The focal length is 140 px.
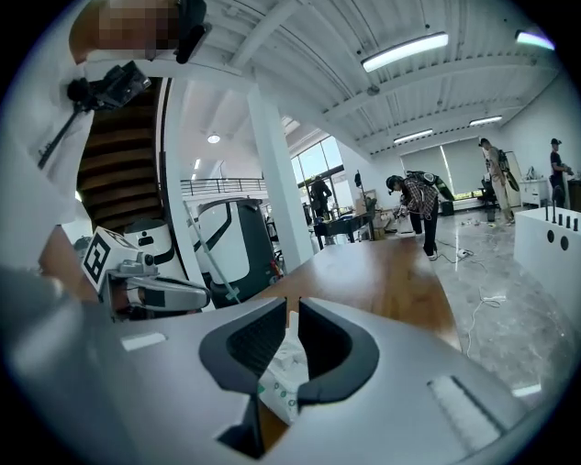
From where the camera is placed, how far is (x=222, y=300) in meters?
1.161

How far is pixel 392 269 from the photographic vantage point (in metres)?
0.427

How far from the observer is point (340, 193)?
257.44 inches

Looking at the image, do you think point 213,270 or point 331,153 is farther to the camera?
point 331,153

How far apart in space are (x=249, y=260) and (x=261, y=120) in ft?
4.720

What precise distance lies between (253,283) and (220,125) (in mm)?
6273

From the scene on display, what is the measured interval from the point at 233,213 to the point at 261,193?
6.889 metres

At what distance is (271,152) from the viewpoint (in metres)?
1.167

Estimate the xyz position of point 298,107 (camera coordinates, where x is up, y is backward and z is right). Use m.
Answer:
(1.927, -1.690, 0.121)

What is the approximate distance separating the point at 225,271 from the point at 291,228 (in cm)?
76.3

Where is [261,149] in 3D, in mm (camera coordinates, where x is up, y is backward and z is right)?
(843, -1254, -299)

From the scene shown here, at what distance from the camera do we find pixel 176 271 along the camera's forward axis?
1274mm

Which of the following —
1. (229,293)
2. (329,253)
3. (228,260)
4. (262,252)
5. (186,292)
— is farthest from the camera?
(262,252)

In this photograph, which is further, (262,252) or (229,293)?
(262,252)

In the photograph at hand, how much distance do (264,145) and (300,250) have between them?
1.074 meters

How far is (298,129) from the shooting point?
5976mm

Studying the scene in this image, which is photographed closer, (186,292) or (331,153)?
(186,292)

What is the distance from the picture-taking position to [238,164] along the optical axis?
673.4 cm

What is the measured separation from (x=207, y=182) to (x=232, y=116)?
3314 mm

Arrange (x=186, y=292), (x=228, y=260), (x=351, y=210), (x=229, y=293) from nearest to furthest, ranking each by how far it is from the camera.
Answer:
(x=186, y=292) < (x=229, y=293) < (x=228, y=260) < (x=351, y=210)

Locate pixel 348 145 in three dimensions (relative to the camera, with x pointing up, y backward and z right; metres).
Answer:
(2.439, -3.304, 1.613)

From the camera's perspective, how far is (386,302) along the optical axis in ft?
0.945

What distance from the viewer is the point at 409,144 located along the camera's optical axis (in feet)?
11.272
